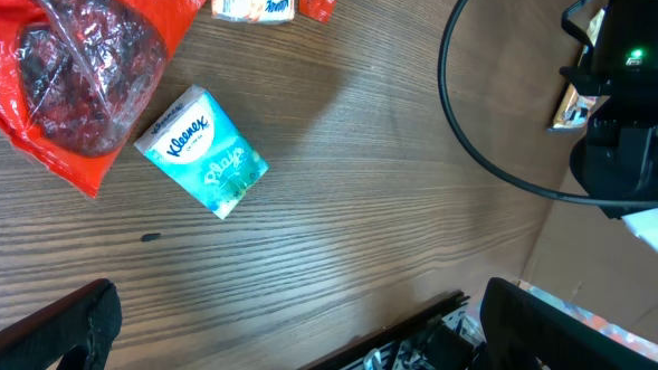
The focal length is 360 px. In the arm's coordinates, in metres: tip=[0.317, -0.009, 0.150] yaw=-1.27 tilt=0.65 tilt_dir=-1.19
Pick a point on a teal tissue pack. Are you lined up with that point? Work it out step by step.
Teal tissue pack: at (194, 145)
Going straight down, the gripper lands at: (142, 146)
Error right in the picture ≈ 0.027 m
Error up in the picture ≈ -0.002 m
Picture right, in the arm's axes = (cos(yaw), sin(yaw)) = (cos(-1.27), sin(-1.27)) = (0.296, -0.955)
Picture up, in the arm's axes = (-sin(yaw), cos(yaw)) = (0.955, 0.296)
Move = error right × picture right + error up × picture up = 0.027 × (0.296, -0.955) + (-0.002) × (0.955, 0.296) = (0.006, -0.026) m
New position = tip + move = (0.317, -0.009) + (0.006, -0.026) = (0.323, -0.035) m
Length of the move = √(0.006² + (-0.026)²) = 0.027 m
Lined up (within 0.02 m)? 0.027 ≥ 0.02, so no
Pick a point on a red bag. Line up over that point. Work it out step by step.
Red bag: at (63, 35)
Going straight down, the gripper lands at: (142, 146)
Error right in the picture ≈ -0.029 m
Error up in the picture ≈ 0.061 m
Picture right, in the arm's axes = (cos(yaw), sin(yaw)) = (cos(-1.27), sin(-1.27)) = (0.296, -0.955)
Picture up, in the arm's axes = (-sin(yaw), cos(yaw)) = (0.955, 0.296)
Move = error right × picture right + error up × picture up = -0.029 × (0.296, -0.955) + 0.061 × (0.955, 0.296) = (0.050, 0.046) m
New position = tip + move = (0.317, -0.009) + (0.050, 0.046) = (0.367, 0.037) m
Length of the move = √(0.050² + 0.046²) = 0.068 m
Already lined up (within 0.02 m)? 0.068 ≥ 0.02, so no
